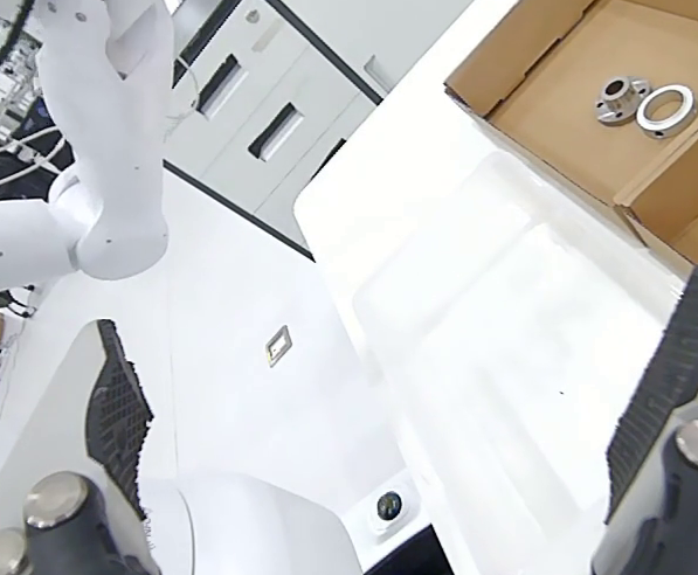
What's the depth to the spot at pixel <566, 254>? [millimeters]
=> Roughly 493 mm from the viewpoint.
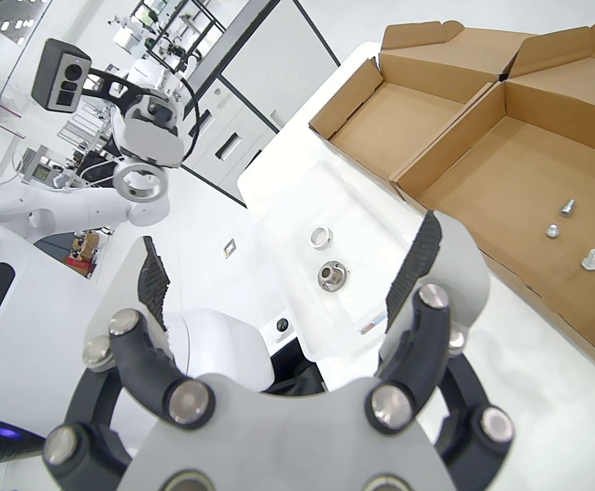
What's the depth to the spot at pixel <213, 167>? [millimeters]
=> Roughly 1087 mm from the viewpoint.
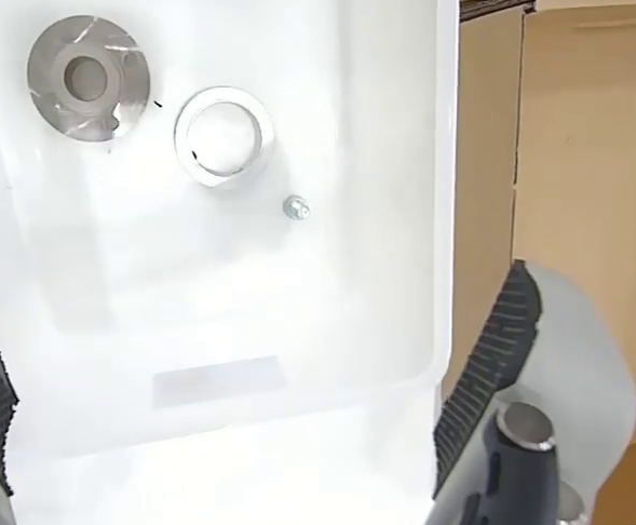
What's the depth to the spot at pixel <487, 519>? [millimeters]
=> Roughly 74 mm from the viewpoint.
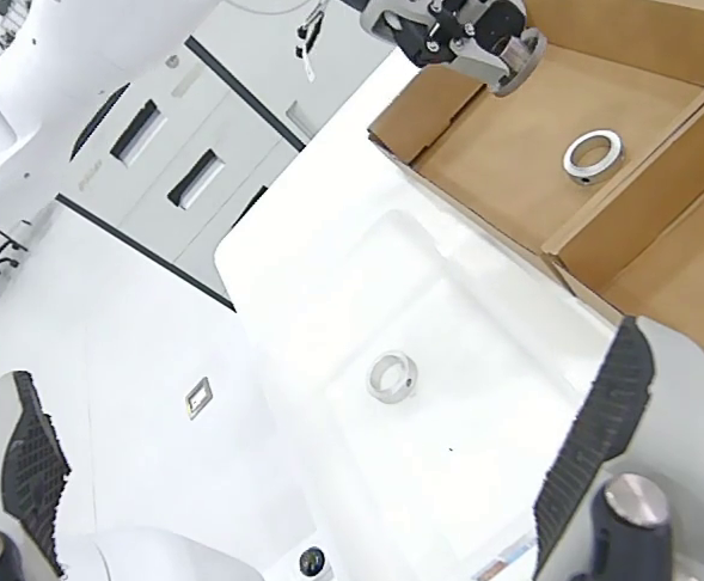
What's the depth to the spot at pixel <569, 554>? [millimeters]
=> Roughly 76 mm from the viewpoint.
